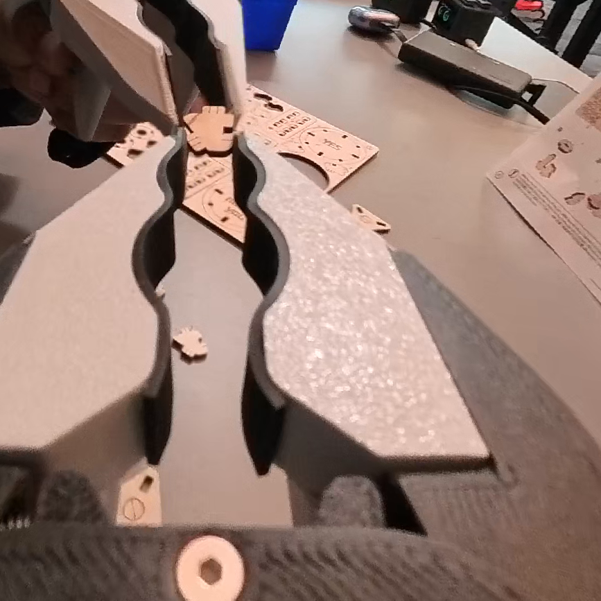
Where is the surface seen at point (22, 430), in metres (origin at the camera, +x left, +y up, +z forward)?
(0.033, -0.015, 0.066)

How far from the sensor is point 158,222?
0.320 feet

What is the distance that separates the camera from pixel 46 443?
0.065 meters

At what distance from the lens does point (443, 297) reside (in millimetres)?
91

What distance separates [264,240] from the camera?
0.334 feet

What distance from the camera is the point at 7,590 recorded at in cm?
5.1

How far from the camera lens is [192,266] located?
30.7 centimetres

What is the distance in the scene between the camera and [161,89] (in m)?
0.141

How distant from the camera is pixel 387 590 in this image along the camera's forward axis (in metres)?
0.057

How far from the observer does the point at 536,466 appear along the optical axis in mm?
73

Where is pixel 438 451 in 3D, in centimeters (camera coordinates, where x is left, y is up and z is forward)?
(-1.5, -1.6, 7.2)
